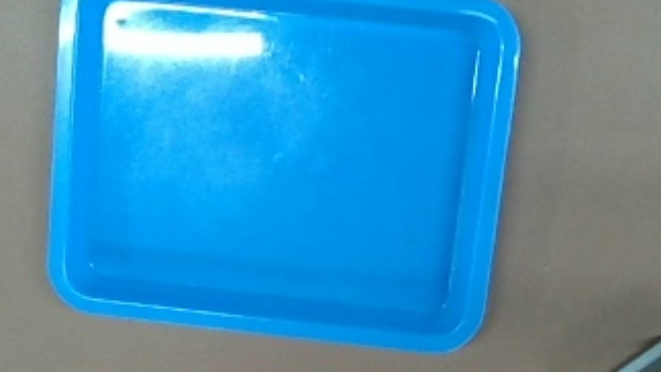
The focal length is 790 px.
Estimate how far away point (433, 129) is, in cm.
60.3
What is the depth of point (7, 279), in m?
0.636
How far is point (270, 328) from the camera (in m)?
0.605
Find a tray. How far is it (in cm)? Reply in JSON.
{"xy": [280, 162], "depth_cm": 61.2}
